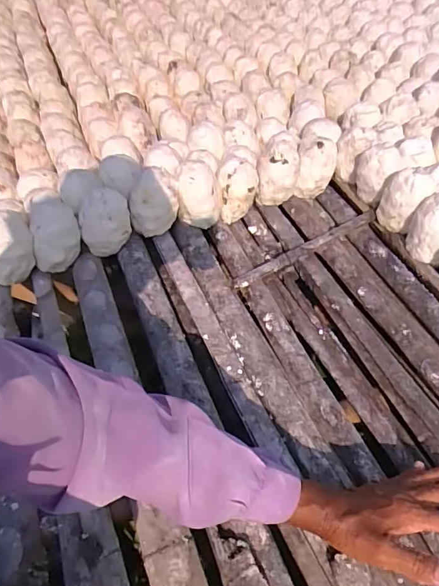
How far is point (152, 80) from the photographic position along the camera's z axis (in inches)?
37.08

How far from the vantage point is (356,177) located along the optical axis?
2.714 ft

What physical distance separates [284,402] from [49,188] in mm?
524

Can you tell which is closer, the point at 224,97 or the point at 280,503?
the point at 280,503

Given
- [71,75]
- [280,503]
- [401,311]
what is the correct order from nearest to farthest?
[280,503] < [401,311] < [71,75]

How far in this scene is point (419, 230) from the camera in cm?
70.3

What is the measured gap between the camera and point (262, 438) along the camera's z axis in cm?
53.5

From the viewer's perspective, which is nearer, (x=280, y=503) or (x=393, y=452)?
(x=280, y=503)

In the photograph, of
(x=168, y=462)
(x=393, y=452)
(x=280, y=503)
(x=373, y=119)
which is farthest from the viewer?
(x=373, y=119)

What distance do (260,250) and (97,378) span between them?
502mm

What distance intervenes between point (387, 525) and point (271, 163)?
59.3 centimetres

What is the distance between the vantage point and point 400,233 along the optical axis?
2.489 ft

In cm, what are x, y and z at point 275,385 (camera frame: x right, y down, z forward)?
(7.3, 12.1, 57.8)

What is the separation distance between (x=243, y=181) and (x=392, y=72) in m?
0.48

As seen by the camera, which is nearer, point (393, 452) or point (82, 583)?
point (82, 583)

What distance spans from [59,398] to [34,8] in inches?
52.74

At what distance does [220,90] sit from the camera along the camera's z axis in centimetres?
95.4

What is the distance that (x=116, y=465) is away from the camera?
0.34 meters

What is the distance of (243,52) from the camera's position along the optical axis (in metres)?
1.02

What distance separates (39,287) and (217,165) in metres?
0.36

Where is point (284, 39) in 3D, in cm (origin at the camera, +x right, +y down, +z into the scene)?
(15.8, -60.9, 111.1)

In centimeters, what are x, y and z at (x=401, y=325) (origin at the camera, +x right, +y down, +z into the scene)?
(26.4, 4.8, 64.0)

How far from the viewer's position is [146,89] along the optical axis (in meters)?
0.95
